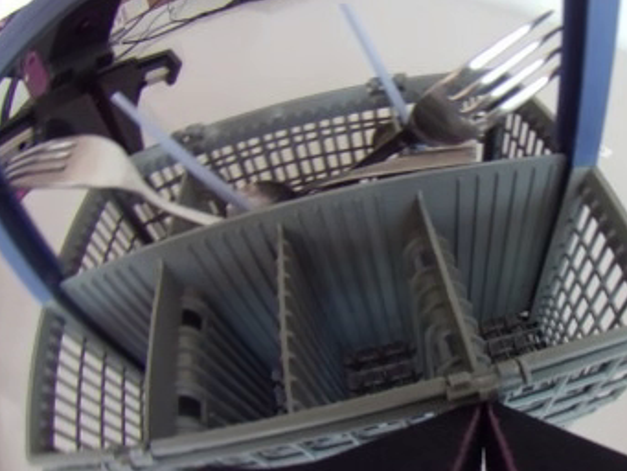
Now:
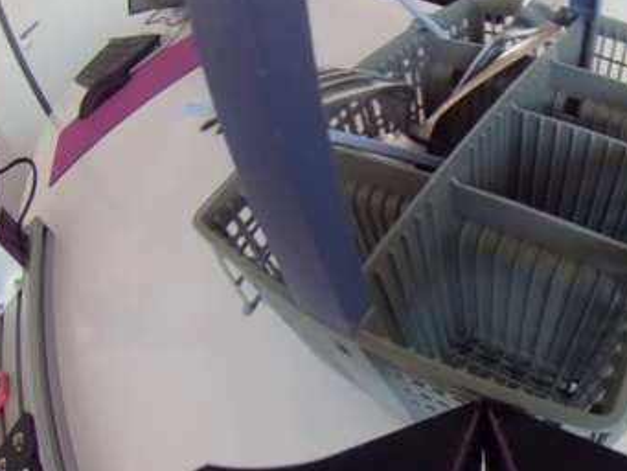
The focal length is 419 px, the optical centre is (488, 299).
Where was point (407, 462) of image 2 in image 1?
on the gripper
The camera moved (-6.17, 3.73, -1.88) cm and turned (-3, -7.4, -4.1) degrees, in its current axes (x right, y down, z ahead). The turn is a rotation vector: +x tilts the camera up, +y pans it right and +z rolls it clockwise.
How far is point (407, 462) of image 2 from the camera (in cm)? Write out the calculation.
Match in image 1: it moves with the camera, so can't triangulate
Estimated depth ~ 6.0 cm
